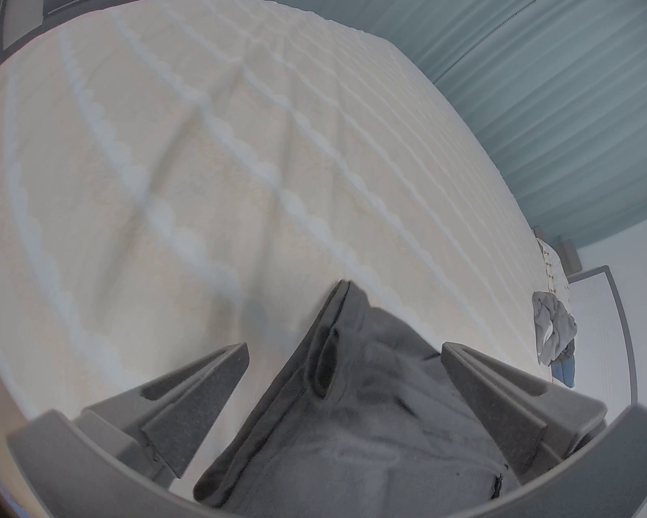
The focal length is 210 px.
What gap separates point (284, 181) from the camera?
0.516 feet

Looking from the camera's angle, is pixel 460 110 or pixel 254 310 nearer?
pixel 254 310

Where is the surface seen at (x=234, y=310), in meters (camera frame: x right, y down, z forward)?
(-0.051, 0.030, 0.116)

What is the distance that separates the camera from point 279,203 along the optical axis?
150 mm

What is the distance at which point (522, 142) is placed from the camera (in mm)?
876

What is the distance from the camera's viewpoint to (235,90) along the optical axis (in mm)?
157

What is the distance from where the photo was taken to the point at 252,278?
0.13m

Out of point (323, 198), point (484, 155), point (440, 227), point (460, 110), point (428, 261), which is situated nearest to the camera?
point (323, 198)

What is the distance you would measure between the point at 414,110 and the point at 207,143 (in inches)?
18.31

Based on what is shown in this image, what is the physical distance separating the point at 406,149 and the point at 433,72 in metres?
1.30

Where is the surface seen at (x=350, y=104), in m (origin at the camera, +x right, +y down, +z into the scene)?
(0.034, -0.215, 0.247)

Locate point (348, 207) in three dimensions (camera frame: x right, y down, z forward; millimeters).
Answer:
(22, -46, 183)

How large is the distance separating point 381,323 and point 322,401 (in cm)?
7.1

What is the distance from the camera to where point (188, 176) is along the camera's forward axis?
12.1 cm

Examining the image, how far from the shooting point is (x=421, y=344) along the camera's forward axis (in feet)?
0.53

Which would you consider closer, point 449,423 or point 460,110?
point 449,423

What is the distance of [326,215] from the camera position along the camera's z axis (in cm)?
16.8

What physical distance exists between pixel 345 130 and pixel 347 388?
0.824 feet

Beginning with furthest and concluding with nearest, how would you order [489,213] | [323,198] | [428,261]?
[489,213]
[428,261]
[323,198]

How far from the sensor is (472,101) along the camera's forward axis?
90.2cm

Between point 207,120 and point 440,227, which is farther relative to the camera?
point 440,227

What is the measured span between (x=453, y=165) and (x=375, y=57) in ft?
1.28

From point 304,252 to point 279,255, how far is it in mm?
19
